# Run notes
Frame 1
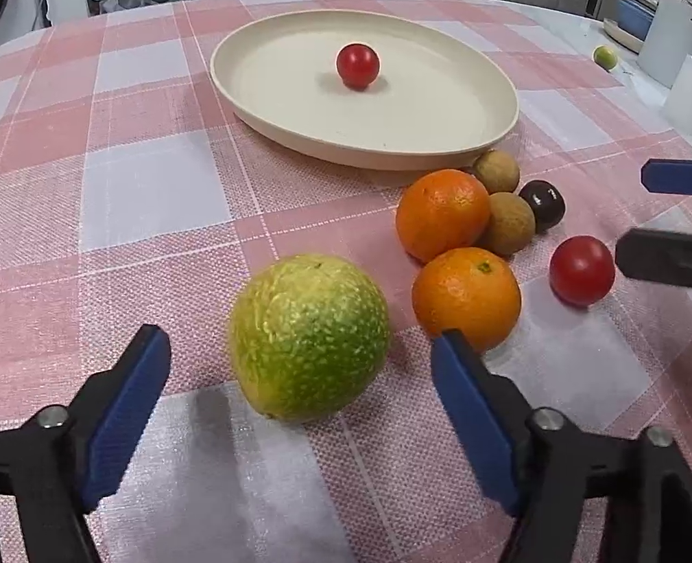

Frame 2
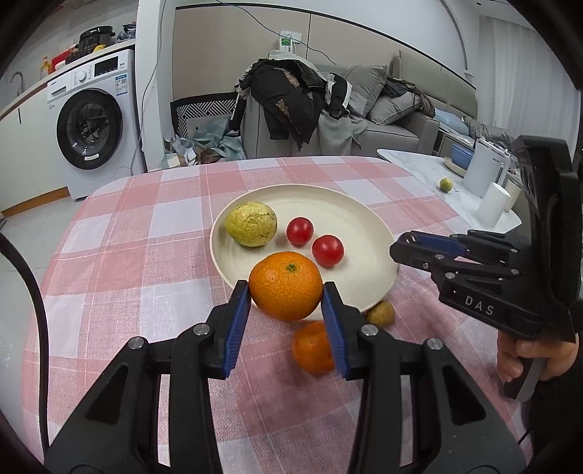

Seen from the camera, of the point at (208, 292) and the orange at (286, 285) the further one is the point at (208, 292).
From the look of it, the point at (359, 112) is 142.4 centimetres from the camera.
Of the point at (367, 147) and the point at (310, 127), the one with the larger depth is the point at (367, 147).
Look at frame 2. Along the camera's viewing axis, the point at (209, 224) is 32.2 centimetres out.
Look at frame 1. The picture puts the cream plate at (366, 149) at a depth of 21.7 centimetres.
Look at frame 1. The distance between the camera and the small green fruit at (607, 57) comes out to 70.5 centimetres.
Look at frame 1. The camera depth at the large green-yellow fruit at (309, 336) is 13.2 centimetres.
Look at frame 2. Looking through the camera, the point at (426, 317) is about 22.0 centimetres away.
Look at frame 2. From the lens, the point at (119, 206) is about 33.8 centimetres away.
